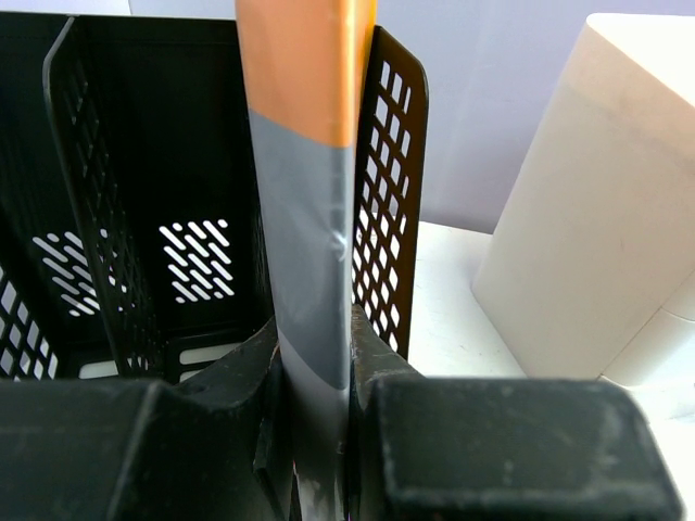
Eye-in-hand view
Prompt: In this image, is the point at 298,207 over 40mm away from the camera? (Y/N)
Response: Y

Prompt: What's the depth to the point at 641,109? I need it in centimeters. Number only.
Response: 26.7

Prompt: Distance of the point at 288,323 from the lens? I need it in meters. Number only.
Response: 0.088

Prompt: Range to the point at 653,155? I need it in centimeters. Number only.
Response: 26.3

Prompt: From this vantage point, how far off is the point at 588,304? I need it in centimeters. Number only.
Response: 32.5

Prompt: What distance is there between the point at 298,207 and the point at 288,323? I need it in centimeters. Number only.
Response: 2.7

